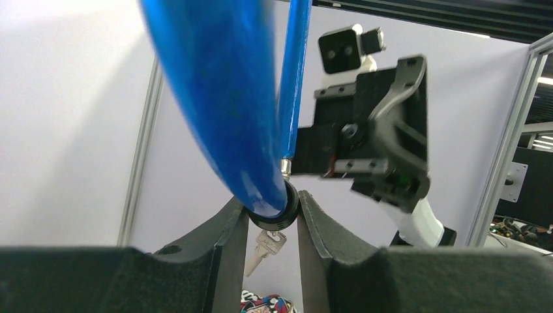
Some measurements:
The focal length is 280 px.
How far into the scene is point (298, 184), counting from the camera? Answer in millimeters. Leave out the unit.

854

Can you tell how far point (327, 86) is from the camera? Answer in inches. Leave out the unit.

11.9

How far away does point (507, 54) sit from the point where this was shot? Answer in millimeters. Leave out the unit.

749

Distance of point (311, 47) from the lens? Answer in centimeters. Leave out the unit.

82.8

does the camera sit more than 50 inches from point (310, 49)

no

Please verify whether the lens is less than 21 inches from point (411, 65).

yes

